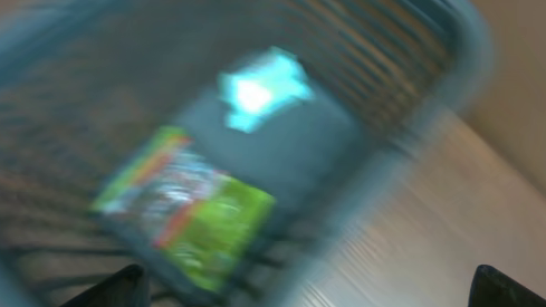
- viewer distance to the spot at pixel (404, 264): 518 mm.
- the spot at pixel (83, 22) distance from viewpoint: 333 mm.
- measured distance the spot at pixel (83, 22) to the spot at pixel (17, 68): 65 mm.
